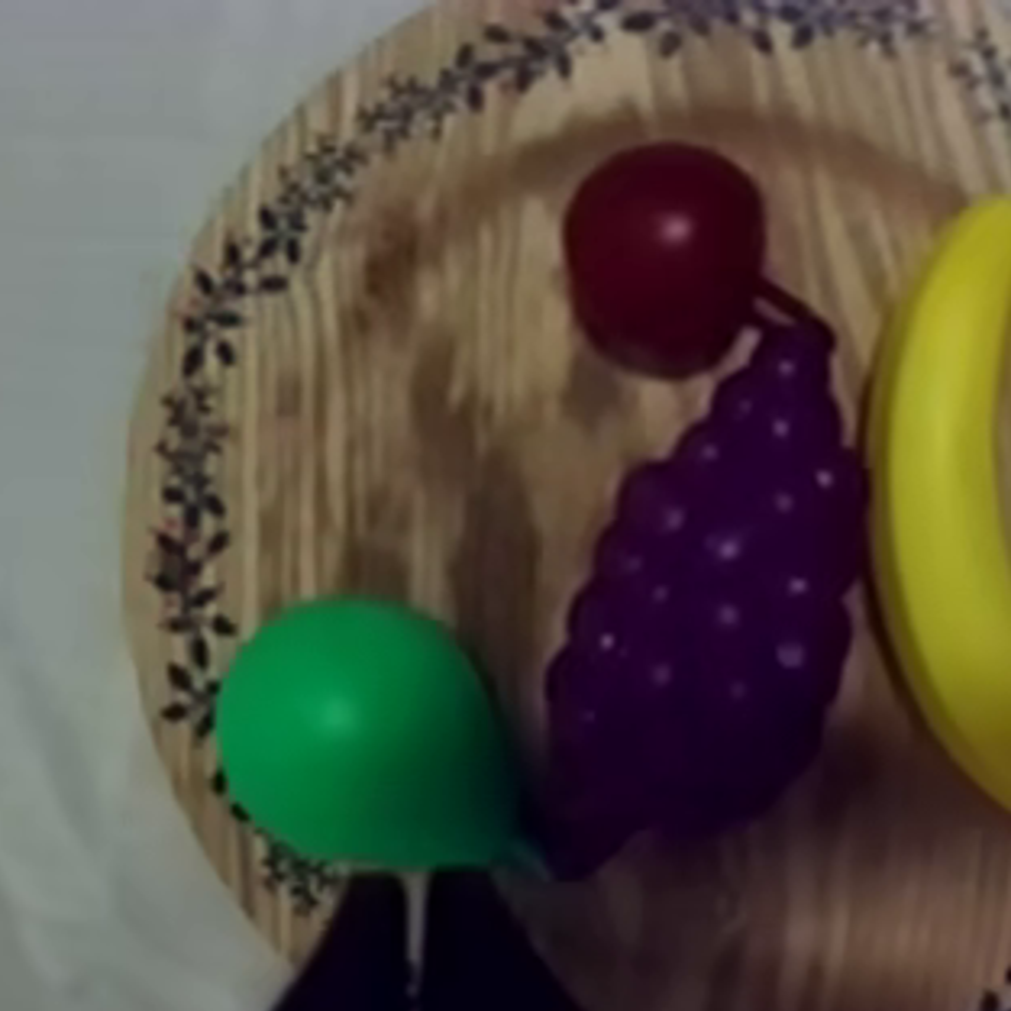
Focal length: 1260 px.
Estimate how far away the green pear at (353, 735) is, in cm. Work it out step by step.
True size ≈ 7.1 cm
Endpoints: (214, 745), (501, 725)
Apparent size = sqrt((501 - 214)^2 + (745 - 725)^2) = 288 px
Depth = focal length * true size / apparent size = 1260 * 7.1 / 288 = 31.1 cm
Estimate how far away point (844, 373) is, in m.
0.297
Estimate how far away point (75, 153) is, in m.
0.386
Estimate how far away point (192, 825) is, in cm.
36.9
